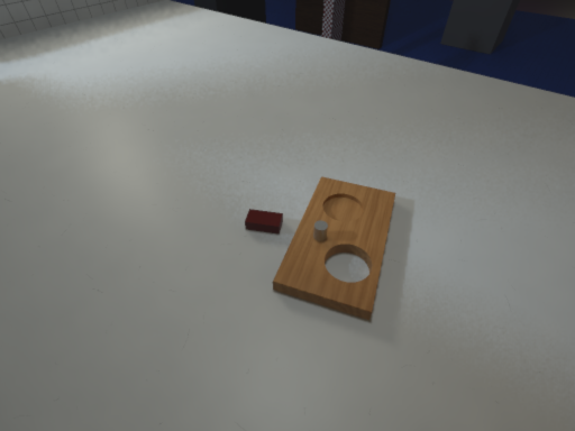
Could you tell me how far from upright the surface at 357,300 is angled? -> 89 deg
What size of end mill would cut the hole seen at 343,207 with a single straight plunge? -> 1.8 inches
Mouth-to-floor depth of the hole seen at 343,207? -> 0.2 inches
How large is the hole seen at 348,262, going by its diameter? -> 1.8 inches
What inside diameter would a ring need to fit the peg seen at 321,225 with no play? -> 0.5 inches
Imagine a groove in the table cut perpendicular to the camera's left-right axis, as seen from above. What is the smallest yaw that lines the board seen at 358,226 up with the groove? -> 20 deg
